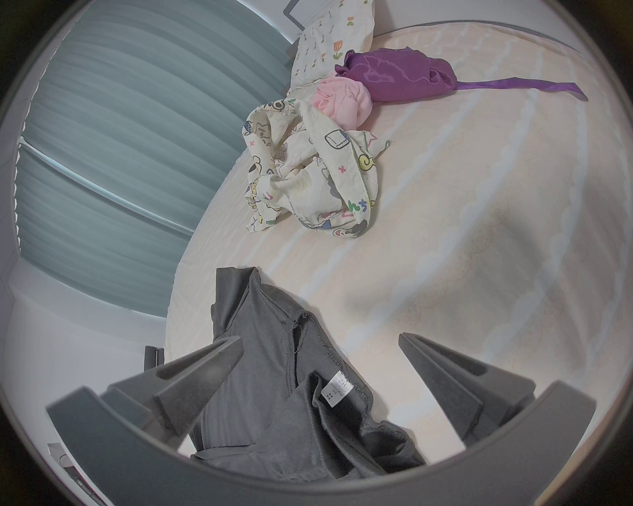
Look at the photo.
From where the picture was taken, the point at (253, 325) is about 232mm away.
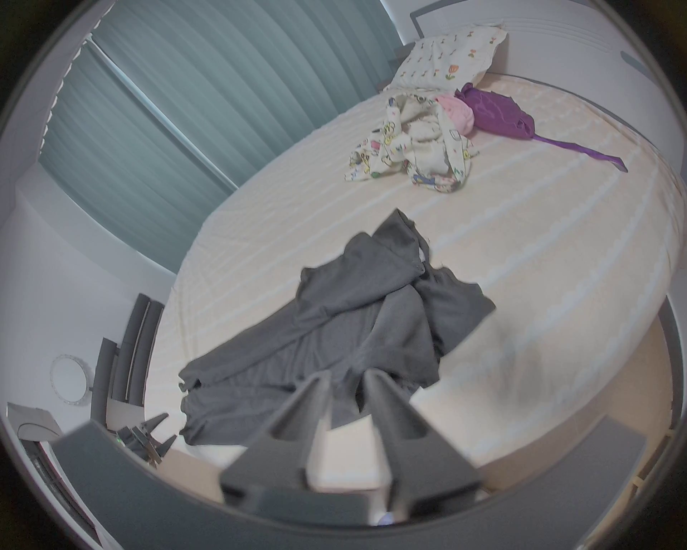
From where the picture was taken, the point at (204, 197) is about 1397mm away.
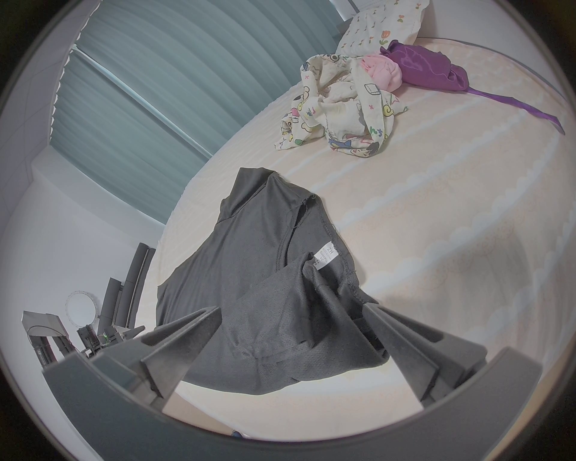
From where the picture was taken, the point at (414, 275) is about 105mm away.
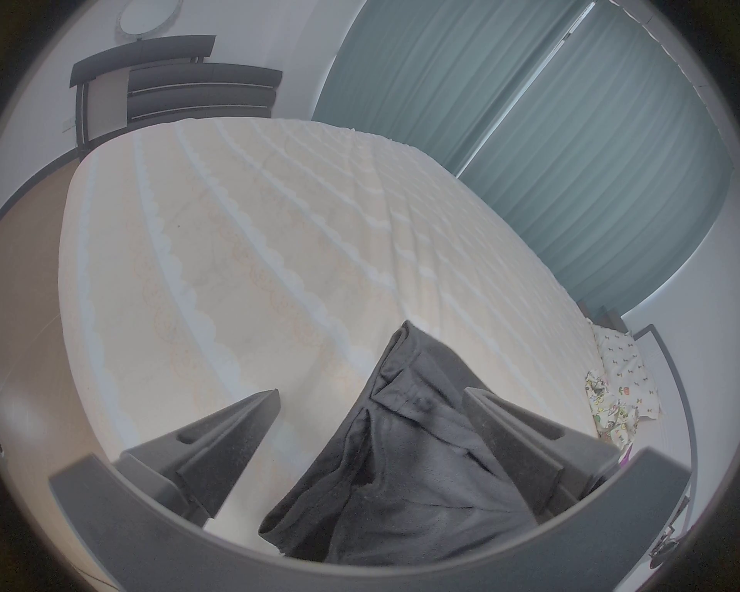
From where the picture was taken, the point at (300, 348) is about 131mm away.
